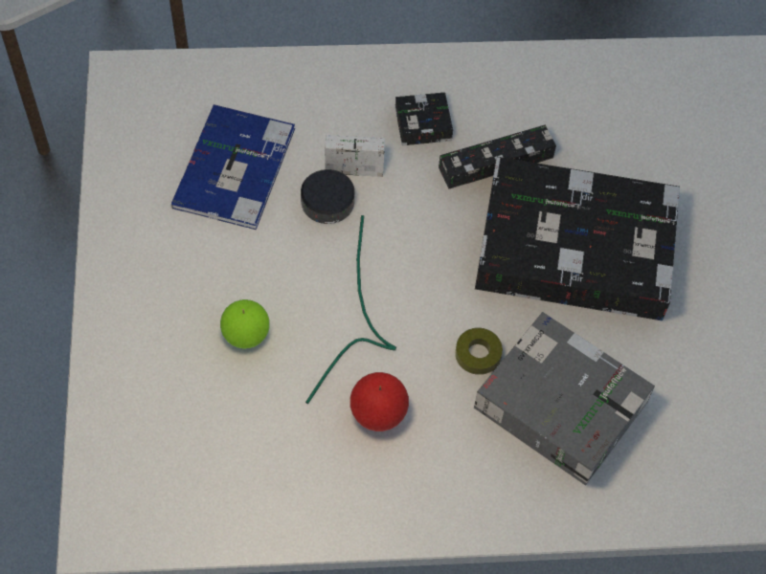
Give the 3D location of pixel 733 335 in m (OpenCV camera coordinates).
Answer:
(0.530, 0.073, 2.085)

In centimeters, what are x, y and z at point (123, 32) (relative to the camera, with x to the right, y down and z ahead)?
(-63.3, -62.1, 336.3)

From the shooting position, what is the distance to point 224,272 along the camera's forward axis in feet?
6.930

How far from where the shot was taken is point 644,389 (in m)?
1.970

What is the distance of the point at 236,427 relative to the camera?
198.4 cm

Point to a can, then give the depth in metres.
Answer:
[327,196], 2.146 metres

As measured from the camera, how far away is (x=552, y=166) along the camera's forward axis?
7.088ft

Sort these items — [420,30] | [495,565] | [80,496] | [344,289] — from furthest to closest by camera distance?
[420,30]
[495,565]
[344,289]
[80,496]

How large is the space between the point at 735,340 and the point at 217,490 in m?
0.803

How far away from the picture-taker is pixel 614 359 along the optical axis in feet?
6.539

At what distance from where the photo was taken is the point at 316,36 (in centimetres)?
337.5

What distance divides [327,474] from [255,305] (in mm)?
270

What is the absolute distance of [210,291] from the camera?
209.5 centimetres

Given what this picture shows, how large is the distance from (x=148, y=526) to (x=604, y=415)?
2.145 ft

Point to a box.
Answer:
[487,152]

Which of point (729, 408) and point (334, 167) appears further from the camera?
point (334, 167)

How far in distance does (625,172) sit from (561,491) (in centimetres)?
56.7

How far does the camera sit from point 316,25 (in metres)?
3.393

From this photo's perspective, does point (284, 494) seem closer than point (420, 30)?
Yes
